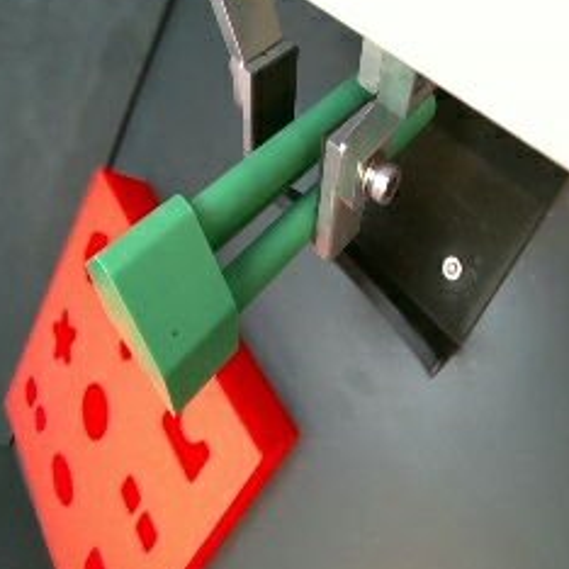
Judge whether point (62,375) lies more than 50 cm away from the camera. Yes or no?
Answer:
No
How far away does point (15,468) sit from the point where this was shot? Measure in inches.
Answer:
18.2
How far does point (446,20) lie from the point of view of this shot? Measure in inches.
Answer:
2.5
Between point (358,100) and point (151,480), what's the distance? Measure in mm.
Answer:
238
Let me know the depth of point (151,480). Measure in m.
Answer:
0.275
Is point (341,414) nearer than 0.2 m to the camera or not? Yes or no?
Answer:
No
